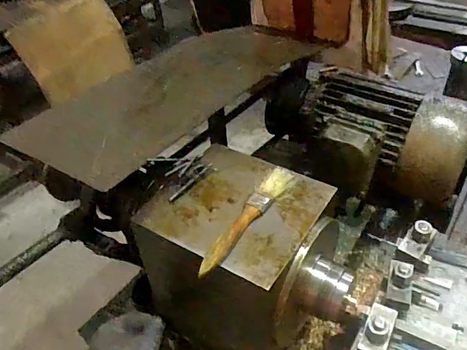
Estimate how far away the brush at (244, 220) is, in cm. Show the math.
Edge pixels: (292, 172), (198, 274)
Physical span across the view ≈ 14.3 cm
Span in the image = √((292 − 198)² + (274 − 172)²) = 139 px
Focal length ≈ 430 px
Depth = focal length × physical span ÷ span in the image = 430 × 14.3 ÷ 139 = 44.2 cm
